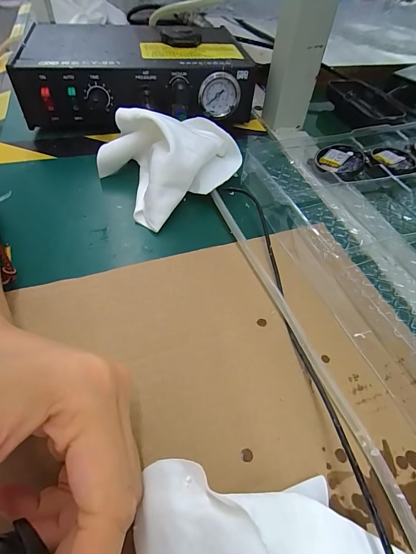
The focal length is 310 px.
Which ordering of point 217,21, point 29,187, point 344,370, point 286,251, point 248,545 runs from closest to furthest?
point 248,545, point 344,370, point 286,251, point 29,187, point 217,21

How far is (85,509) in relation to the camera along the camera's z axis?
92mm

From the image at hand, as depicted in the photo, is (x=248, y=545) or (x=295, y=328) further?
(x=295, y=328)

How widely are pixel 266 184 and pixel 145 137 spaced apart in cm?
11.7

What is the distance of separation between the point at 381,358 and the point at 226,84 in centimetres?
30.0

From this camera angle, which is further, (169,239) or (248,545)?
(169,239)

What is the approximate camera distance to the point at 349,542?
4.71 inches

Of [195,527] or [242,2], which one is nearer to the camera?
[195,527]

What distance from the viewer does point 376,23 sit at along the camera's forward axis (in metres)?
0.402

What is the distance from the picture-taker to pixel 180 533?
0.114 metres

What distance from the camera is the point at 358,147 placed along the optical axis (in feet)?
1.023

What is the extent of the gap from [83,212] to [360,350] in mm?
229

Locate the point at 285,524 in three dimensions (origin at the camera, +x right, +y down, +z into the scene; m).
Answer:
(0.029, 0.092, 0.116)

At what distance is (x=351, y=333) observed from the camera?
0.631 ft

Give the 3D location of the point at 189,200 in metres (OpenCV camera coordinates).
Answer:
(-0.016, -0.067, 0.273)

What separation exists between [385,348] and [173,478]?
142 millimetres

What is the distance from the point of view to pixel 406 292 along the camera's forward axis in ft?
0.701

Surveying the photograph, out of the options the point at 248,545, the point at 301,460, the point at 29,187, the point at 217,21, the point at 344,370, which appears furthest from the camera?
the point at 217,21

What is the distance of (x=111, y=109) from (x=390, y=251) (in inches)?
11.74

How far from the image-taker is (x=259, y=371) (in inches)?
7.01

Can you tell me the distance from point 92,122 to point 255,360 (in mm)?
293

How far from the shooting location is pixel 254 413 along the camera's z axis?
0.163 meters

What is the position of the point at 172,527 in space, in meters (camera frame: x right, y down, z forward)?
(-0.013, 0.093, 0.115)
